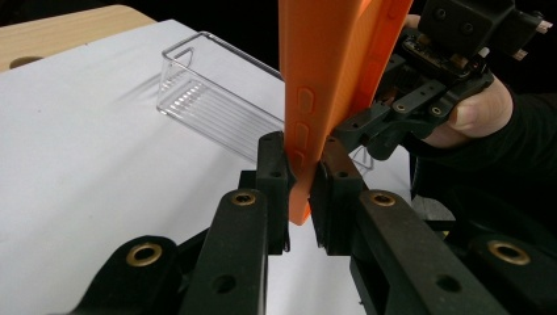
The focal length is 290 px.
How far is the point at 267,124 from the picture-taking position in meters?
0.41

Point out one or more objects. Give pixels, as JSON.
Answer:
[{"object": "narrow lip", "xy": [300, 190]}]

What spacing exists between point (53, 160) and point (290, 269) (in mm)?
236

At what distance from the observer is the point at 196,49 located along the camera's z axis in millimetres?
473

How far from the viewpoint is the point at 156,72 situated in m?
0.39

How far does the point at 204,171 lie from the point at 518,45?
0.28 meters

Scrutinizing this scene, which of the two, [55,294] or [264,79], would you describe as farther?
[264,79]

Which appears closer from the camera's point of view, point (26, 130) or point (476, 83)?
point (476, 83)

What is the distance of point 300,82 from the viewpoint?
0.232ft

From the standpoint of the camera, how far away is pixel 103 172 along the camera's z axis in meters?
0.26

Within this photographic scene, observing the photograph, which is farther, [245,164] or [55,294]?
[245,164]

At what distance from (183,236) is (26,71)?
0.25 metres

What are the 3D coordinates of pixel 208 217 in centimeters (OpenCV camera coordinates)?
(-6.8, 5.7, 27.5)

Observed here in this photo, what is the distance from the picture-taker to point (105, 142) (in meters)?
0.28

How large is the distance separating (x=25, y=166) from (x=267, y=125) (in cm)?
26.6

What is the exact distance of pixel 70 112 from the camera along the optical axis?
0.950ft

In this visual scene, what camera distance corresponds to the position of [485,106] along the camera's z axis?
0.615 ft

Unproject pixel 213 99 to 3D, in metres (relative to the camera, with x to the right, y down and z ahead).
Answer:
(-0.091, -0.082, 0.397)
